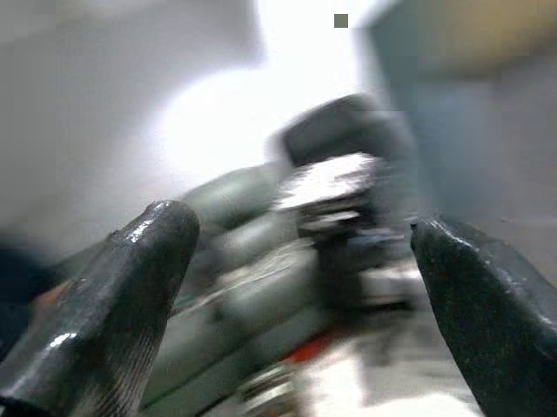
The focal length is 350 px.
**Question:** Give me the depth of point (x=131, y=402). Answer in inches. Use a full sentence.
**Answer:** Relative to the camera, point (x=131, y=402) sits at a depth of 2.6 inches.

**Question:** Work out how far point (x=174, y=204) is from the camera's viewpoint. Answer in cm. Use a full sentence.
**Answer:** In this image, the depth of point (x=174, y=204) is roughly 9.7 centimetres.

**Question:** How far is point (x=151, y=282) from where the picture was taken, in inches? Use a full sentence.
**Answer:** The camera is separated from point (x=151, y=282) by 2.8 inches.

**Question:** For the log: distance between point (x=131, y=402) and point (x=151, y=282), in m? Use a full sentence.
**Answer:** From point (x=131, y=402) to point (x=151, y=282) it is 0.022 metres.

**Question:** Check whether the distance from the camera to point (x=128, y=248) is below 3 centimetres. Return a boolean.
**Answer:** False

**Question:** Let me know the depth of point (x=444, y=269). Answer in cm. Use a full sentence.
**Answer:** The camera sees point (x=444, y=269) at a depth of 8.4 centimetres.

